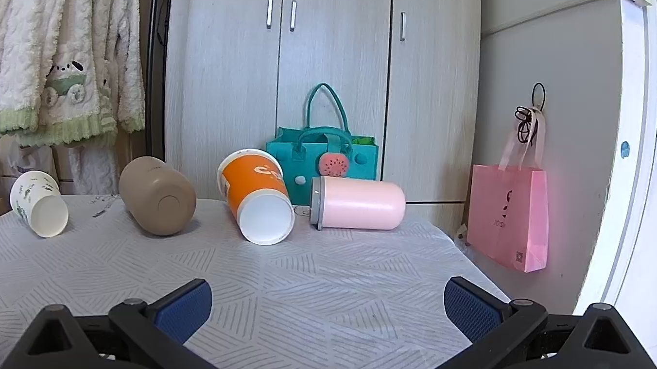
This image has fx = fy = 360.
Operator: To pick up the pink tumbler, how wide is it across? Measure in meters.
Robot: About 0.060m across.
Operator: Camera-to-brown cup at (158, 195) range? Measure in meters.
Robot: Depth: 0.351m.
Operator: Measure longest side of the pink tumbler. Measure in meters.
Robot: About 0.113m.
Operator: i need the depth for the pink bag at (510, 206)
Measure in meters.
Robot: 0.896m from the camera.
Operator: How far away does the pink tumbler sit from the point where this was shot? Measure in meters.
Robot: 0.425m or so.
